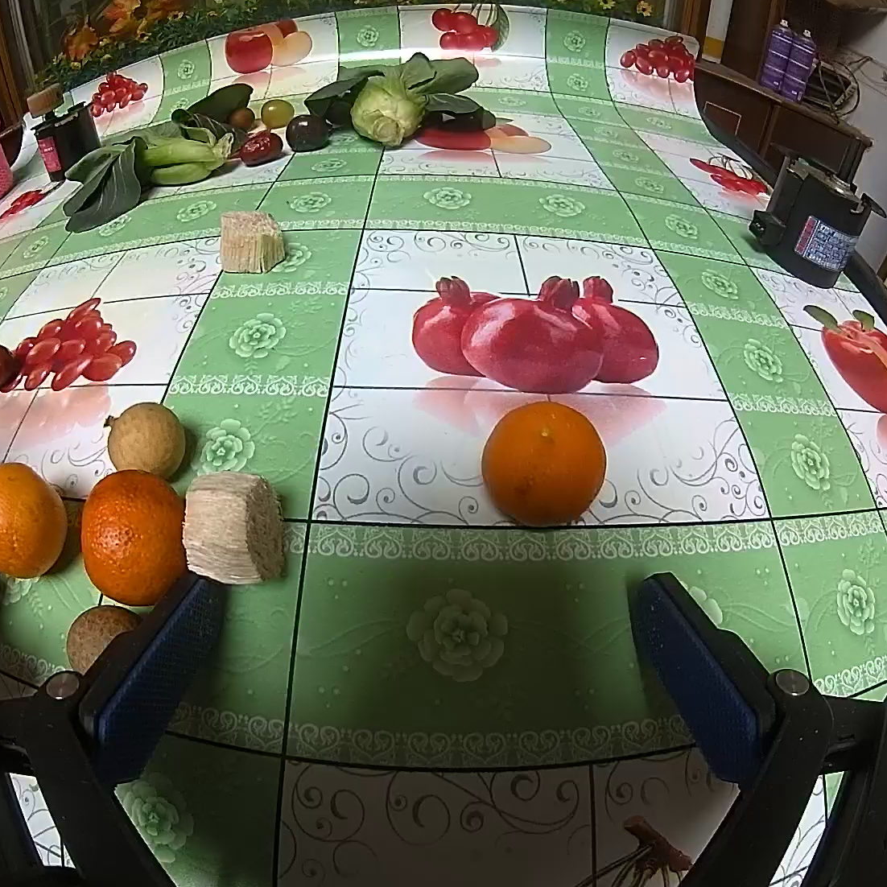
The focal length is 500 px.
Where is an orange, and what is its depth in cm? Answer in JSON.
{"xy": [543, 454], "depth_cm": 11.0}
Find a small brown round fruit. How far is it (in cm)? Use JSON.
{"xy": [96, 625], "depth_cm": 8.7}
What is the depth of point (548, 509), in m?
0.112
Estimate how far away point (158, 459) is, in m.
0.119
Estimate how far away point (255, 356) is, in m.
0.160
